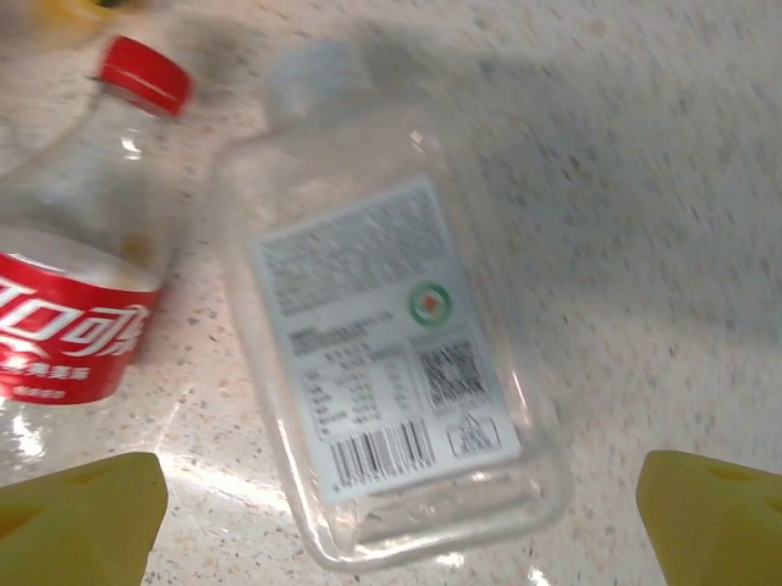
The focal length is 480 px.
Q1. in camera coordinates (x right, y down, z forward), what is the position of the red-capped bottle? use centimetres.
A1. (-10.6, -2.4, 16.4)

